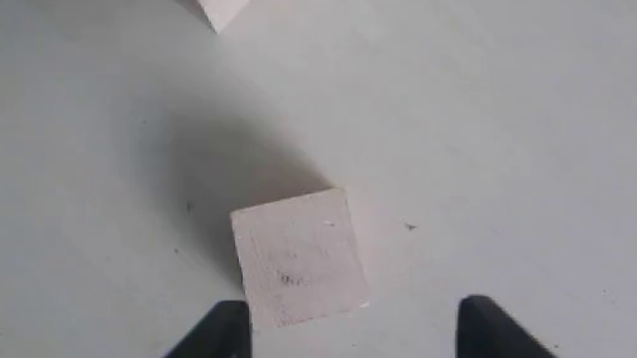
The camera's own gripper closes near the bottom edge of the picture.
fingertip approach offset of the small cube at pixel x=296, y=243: 0.08m
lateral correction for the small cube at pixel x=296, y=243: Left
